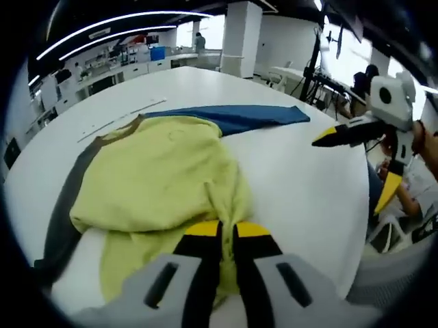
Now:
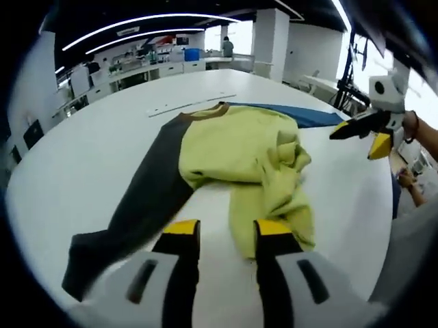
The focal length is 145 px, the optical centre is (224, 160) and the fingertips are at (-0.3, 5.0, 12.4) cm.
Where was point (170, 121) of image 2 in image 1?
[85, 148]
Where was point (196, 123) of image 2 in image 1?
[104, 148]
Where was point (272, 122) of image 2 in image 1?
[185, 136]
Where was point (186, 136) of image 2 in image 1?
[89, 168]
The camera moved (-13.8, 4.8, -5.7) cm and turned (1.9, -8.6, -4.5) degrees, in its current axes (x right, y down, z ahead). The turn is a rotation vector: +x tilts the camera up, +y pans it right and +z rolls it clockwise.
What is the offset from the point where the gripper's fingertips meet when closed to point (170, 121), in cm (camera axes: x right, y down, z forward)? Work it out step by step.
In image 1: (85, 148)
Lens distortion: too large to triangulate
Depth by eye ≈ 29.9 cm
Right of the camera ≈ -12.3 cm
Down from the camera ≈ -8.8 cm
Offset = (right, down, depth) − fingertips = (-12.3, -8.8, 29.9) − (-0.3, 5.0, 12.4) = (-12.0, -13.8, 17.5) cm
If I closed now, would that point be between the fingertips? no
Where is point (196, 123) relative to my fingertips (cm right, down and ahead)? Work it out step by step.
In image 1: (104, 148)
Lens distortion: too large to triangulate
Depth by eye ≈ 29.2 cm
Right of the camera ≈ -5.9 cm
Down from the camera ≈ -7.8 cm
Offset = (right, down, depth) − fingertips = (-5.9, -7.8, 29.2) − (-0.3, 5.0, 12.4) = (-5.6, -12.8, 16.8) cm
If I closed now, would that point be between the fingertips? no
